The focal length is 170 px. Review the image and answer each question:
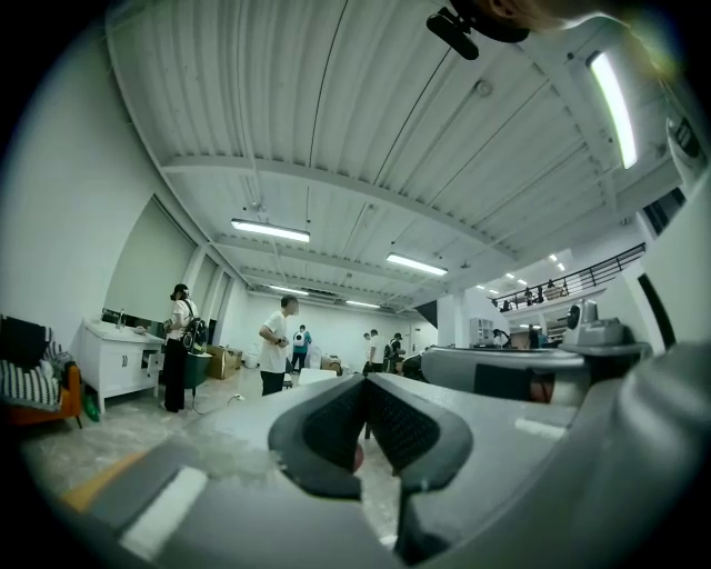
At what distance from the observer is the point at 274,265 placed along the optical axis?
12.589ft

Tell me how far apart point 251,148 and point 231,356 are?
4.008 m

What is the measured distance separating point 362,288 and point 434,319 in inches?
93.27

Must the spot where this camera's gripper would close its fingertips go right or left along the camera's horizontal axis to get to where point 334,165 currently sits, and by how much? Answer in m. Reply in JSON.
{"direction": "left", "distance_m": 0.256}

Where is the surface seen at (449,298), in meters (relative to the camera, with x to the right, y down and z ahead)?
(2.299, 0.250, 4.000)

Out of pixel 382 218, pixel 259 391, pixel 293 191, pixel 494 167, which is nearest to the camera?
pixel 494 167

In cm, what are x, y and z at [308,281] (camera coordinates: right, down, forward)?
(-142.6, -19.2, 452.4)

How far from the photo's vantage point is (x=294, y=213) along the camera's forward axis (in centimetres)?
215.0

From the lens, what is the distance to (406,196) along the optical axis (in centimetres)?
173.0

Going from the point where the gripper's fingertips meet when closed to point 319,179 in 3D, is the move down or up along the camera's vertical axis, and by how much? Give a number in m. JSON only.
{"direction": "up", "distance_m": 1.130}

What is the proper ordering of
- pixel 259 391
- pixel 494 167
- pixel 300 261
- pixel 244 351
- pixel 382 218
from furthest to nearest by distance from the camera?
pixel 244 351, pixel 300 261, pixel 259 391, pixel 382 218, pixel 494 167

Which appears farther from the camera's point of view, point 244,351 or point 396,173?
point 244,351

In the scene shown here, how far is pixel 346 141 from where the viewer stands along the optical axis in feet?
3.954

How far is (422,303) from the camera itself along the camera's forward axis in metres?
4.804

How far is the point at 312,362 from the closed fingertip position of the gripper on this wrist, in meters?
5.385

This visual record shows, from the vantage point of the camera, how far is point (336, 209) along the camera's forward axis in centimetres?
204.6

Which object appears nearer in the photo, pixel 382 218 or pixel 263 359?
pixel 263 359

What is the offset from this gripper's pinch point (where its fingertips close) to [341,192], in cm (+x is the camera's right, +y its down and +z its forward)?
(-19.4, -104.2, 147.1)

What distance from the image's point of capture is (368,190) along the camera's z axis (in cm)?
158.9

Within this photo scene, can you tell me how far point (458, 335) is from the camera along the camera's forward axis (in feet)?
10.853

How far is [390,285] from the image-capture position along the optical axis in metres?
4.356

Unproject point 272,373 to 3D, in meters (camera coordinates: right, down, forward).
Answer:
(-0.959, 0.943, 1.612)

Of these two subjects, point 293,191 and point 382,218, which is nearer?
point 293,191

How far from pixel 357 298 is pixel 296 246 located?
2570mm

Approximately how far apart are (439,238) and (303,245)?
7.534 ft

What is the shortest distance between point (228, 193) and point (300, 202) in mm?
1038

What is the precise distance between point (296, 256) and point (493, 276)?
382.9 cm
